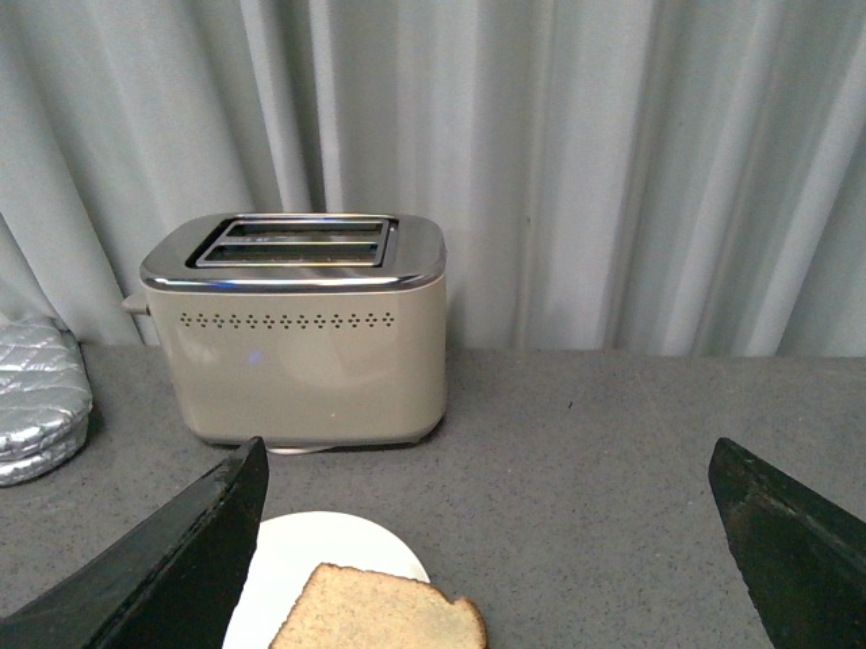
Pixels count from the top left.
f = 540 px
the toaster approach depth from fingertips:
29.2 cm
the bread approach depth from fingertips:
13.7 cm
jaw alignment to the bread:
6.5 cm left and 26.3 cm down
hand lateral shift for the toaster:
11.4 cm left
